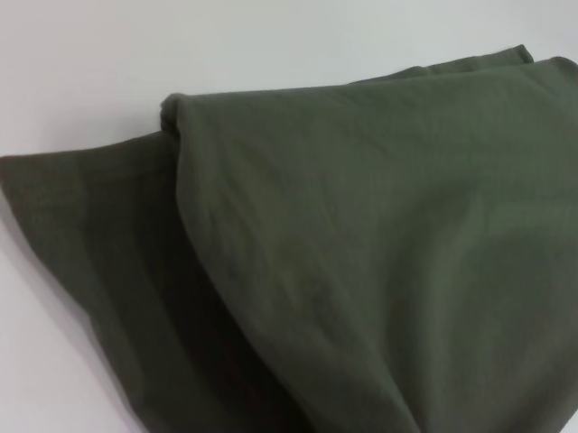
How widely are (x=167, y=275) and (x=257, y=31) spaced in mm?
192

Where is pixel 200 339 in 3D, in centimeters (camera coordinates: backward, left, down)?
(-22.6, 3.4, 4.9)

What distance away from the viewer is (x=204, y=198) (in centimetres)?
25.3

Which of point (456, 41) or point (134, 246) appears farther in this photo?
point (456, 41)

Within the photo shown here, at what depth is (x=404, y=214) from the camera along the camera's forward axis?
1.061 ft

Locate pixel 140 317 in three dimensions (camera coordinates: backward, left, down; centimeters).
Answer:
(-21.8, 5.6, 3.9)

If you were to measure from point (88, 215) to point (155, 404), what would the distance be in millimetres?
81

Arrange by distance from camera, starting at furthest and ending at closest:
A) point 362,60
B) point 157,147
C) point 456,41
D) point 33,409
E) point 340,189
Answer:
point 456,41, point 362,60, point 340,189, point 157,147, point 33,409

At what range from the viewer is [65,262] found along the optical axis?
0.700ft

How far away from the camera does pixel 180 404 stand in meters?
0.21

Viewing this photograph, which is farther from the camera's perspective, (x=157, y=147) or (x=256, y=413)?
(x=157, y=147)

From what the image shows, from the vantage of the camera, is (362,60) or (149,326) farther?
(362,60)

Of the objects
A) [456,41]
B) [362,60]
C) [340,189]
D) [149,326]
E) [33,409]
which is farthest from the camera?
[456,41]

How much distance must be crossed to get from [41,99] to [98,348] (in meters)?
0.12

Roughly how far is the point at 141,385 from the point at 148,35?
0.619ft

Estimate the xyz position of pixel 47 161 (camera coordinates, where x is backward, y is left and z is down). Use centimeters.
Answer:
(-22.8, 9.7, -2.4)

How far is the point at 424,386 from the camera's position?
0.883 feet

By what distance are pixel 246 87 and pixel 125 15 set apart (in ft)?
0.24

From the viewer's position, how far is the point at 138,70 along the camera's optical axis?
28.2cm

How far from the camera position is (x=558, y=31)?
68.3cm

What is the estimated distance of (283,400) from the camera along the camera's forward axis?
230 mm

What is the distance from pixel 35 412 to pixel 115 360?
3.1cm

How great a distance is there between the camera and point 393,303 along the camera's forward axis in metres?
0.29
